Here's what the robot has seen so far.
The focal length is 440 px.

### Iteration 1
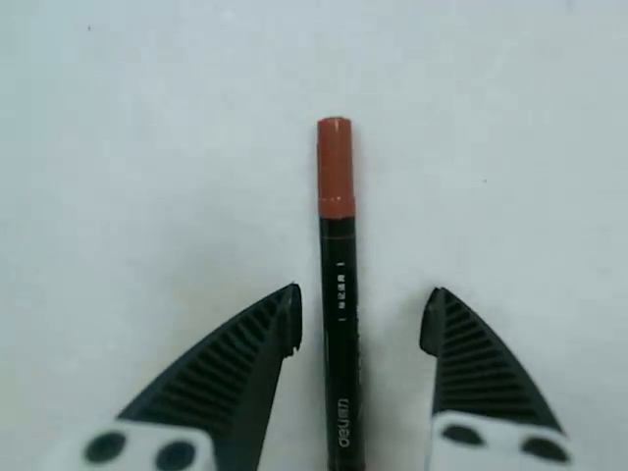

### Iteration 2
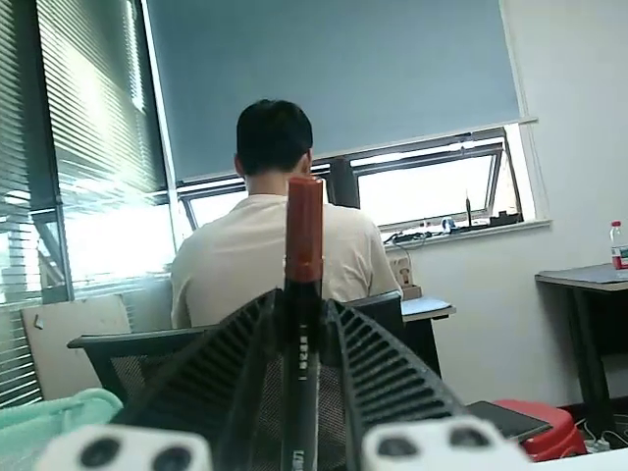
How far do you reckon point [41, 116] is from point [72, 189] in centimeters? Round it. about 24 cm
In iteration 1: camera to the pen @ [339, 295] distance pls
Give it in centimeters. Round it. about 14 cm
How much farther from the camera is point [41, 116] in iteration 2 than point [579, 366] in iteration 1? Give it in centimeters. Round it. 117 cm
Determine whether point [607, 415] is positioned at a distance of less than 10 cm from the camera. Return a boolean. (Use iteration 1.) false
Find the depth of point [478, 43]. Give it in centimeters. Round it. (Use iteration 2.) about 225 cm
